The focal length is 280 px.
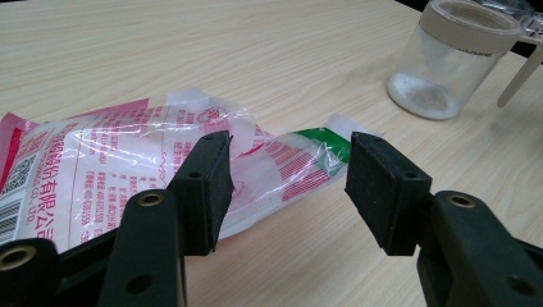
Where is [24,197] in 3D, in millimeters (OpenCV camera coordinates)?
(-117, 21, 131)

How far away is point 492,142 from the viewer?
274 mm

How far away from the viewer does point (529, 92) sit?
352 mm

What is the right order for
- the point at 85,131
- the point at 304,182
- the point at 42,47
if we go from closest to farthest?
the point at 304,182 → the point at 85,131 → the point at 42,47

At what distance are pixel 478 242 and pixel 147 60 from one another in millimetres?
320

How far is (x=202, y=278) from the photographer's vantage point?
0.159 metres

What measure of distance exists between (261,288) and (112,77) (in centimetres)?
24.1

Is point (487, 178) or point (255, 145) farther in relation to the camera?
point (487, 178)

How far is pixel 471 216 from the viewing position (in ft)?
0.215

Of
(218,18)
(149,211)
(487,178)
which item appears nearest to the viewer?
(149,211)

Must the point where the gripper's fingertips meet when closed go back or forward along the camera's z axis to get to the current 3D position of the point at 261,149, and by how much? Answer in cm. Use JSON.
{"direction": "forward", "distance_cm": 6.9}

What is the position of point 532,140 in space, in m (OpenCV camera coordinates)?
(0.270, -0.014, 0.285)

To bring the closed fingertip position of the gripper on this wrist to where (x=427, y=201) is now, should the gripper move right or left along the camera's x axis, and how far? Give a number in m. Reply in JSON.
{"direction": "right", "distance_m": 0.034}

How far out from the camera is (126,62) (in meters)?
0.290

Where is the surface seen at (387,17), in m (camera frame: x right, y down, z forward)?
(0.198, -0.234, 0.472)

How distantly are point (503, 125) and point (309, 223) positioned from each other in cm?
25.9

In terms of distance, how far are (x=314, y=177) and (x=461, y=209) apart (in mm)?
74

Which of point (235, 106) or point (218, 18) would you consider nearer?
point (235, 106)

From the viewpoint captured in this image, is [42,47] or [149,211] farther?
[42,47]

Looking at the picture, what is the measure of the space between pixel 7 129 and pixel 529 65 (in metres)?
0.423

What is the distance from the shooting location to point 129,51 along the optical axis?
0.305 m

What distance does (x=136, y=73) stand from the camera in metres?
0.279

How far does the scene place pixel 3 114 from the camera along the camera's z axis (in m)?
0.222

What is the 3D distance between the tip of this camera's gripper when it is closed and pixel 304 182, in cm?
2.8

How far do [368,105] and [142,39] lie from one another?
269 mm

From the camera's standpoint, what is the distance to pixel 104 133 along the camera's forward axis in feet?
0.523

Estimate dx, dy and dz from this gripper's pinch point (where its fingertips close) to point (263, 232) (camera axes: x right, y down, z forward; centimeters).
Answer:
(-1.5, 5.0, 7.1)
